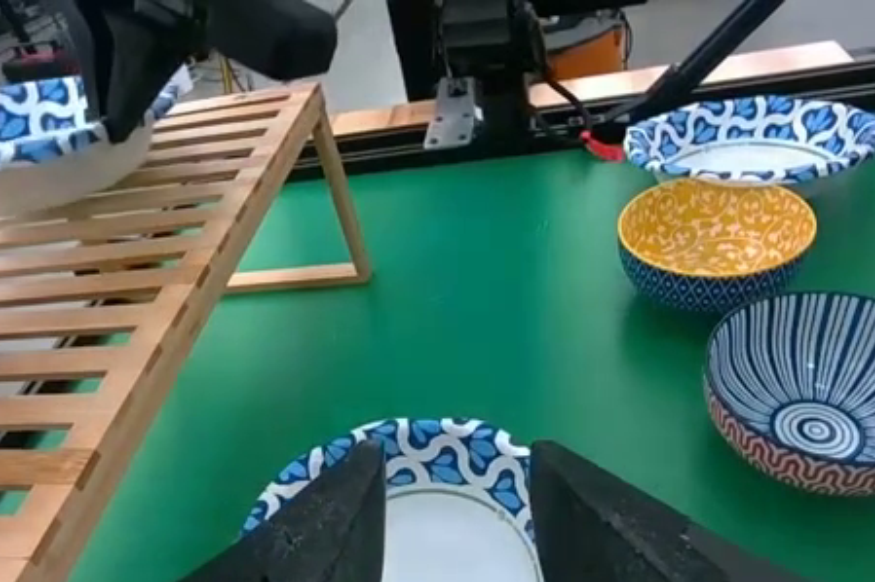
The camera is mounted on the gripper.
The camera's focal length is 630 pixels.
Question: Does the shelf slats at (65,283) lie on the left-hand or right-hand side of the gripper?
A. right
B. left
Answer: B

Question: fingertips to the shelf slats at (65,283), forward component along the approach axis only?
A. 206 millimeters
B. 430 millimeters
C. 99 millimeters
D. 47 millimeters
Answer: A

